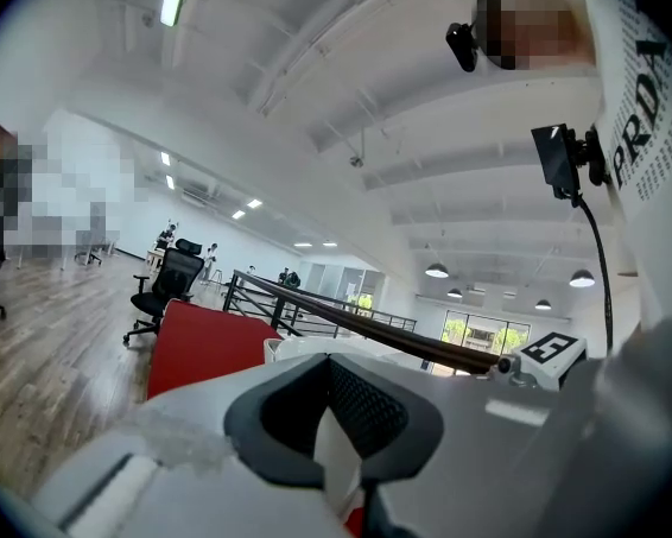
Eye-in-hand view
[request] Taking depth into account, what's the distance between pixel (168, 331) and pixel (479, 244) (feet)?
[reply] Roughly 18.3 feet.
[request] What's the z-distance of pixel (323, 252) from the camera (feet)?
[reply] Approximately 18.5 feet.
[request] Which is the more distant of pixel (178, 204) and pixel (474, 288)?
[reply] Pixel (474, 288), I'd say.
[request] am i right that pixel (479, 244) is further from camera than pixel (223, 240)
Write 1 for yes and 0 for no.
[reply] 0
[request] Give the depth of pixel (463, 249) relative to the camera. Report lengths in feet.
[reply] 13.9 feet.
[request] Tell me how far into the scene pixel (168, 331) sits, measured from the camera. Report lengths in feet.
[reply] Looks like 1.5 feet.
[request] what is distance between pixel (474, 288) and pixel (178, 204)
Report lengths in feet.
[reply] Around 29.4 feet.
